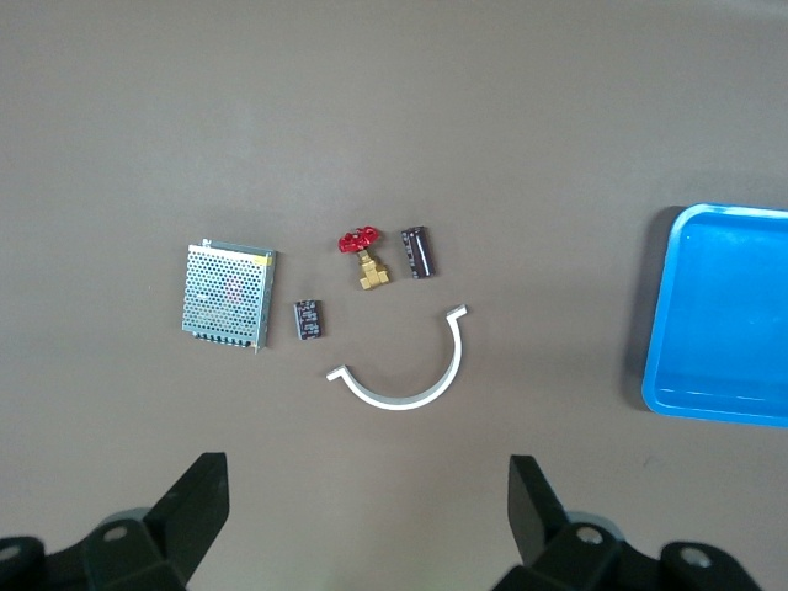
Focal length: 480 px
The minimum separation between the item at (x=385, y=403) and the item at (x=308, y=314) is 4.7 cm.
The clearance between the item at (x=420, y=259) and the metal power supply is 15.9 cm.
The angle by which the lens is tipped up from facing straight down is 9 deg.
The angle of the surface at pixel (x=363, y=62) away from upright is 90 deg.
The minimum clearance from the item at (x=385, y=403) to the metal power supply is 8.7 cm.
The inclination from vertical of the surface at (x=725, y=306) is 90 deg.
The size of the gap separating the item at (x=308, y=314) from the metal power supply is 3.0 cm.
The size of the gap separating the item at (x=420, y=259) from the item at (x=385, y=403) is 5.6 cm.
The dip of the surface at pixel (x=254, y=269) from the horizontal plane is 4 deg.
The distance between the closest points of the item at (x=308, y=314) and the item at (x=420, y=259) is 12.6 cm.
